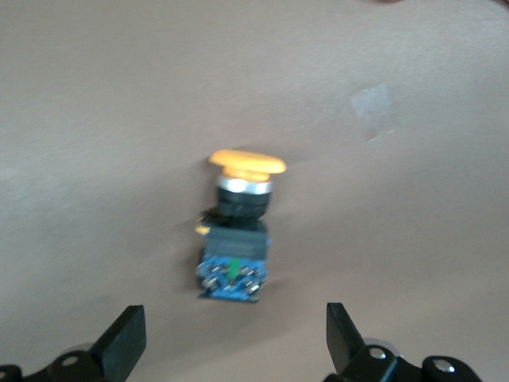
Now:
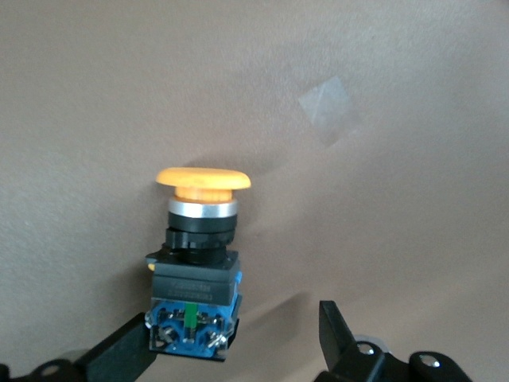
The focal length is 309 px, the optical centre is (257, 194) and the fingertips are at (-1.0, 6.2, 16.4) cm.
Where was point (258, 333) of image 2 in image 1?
[276, 293]
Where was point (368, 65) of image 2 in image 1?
[412, 78]
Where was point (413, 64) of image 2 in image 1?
[450, 83]
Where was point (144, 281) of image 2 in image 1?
[193, 240]
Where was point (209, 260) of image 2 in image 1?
[248, 226]
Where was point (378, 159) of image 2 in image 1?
[406, 158]
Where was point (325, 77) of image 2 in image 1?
[375, 82]
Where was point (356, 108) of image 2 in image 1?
[396, 112]
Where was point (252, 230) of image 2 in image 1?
[281, 210]
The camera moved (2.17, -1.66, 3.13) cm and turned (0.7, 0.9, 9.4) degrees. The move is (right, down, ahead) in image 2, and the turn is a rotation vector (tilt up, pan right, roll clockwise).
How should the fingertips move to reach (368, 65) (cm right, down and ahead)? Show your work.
In image 1: (412, 78)
Lens distortion: small
Without the rotation = (412, 78) rotated by (-0.7, -0.9, -9.4) degrees = (385, 60)
Parallax in x = 385 - 368 = 17 px
Pixels from centre = 385 - 257 = 128 px
Depth = (focal length · move right - pixels from centre · move ahead) / parallax = (309 · 2.17 - 128 · 3.13) / 17 = (670.53 - 400.64) / 17 = 269.89 / 17 = 15.9 cm
Right of the camera = (x - centre x) · depth / focal length = (368 - 257) · 15.9 / 309 = 5.7 cm
Down from the camera = (y - centre y) · depth / focal length = (65 - 194) · 15.9 / 309 = -6.6 cm
Offset = (right, down, depth) - fingertips = (5.7, -6.6, 15.9) - (-1.0, 6.2, 16.4) = (6.7, -12.8, -0.5) cm
Would closing now pinch that exact spot? no
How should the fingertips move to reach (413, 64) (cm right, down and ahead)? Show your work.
In image 1: (450, 83)
Lens distortion: small
Without the rotation = (450, 83) rotated by (-0.7, -0.9, -9.4) degrees = (422, 59)
Parallax in x = 422 - 413 = 9 px, too small to triangulate
Depth by eye ≈ 16.0 cm
Right of the camera = (x - centre x) · depth / focal length = (413 - 257) · 16.0 / 309 = 8.1 cm
Down from the camera = (y - centre y) · depth / focal length = (64 - 194) · 16.0 / 309 = -6.7 cm
Offset = (right, down, depth) - fingertips = (8.1, -6.7, 16.0) - (-1.0, 6.2, 16.4) = (9.1, -12.9, -0.4) cm
Would closing now pinch that exact spot? no
